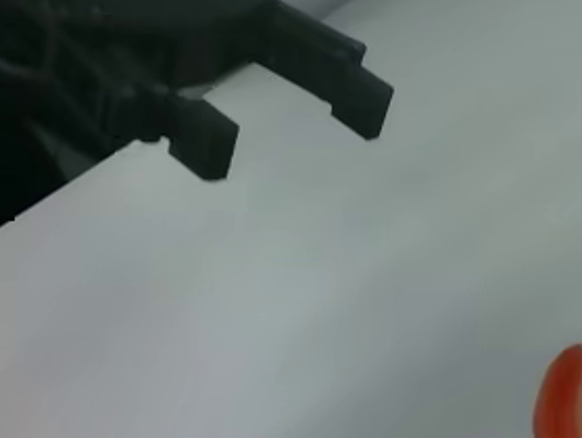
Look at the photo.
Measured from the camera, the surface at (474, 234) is 0.579m away.
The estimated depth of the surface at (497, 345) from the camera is 0.510m.
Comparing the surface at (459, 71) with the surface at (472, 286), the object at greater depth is the surface at (459, 71).
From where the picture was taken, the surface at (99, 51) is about 0.346m away.
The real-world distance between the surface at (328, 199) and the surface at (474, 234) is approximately 0.119m.
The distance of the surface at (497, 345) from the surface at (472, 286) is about 0.044m.
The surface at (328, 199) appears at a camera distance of 0.677m.
